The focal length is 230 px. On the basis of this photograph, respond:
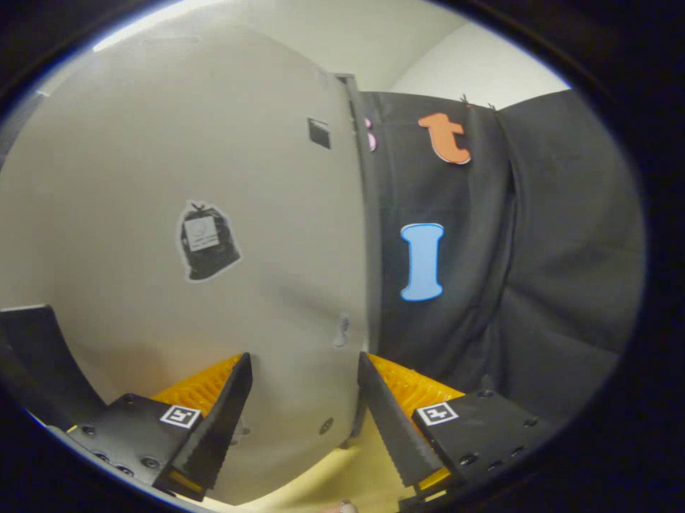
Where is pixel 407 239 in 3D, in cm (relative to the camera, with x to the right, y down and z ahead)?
(19.7, -6.1, 68.5)

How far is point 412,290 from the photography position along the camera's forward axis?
704 mm

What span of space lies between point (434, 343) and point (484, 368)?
0.316 meters

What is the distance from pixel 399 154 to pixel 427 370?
0.866m

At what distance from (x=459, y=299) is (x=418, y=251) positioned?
0.752 ft

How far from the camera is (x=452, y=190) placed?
64.7 centimetres

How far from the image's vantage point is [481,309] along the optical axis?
2.249 feet

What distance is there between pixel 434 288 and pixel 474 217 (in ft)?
0.941

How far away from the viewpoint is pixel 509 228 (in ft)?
2.076

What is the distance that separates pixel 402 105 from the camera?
0.630m

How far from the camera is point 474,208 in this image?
2.103 feet

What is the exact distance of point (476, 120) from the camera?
59.2 cm

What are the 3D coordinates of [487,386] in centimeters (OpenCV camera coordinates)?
(64.0, 60.1, 68.6)

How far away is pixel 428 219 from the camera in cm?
66.9

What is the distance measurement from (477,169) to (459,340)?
26.12 inches

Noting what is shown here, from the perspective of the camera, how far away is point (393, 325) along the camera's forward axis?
0.726m

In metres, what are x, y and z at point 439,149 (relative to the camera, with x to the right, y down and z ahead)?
(0.324, -0.393, 0.632)

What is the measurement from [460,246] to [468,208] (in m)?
0.138
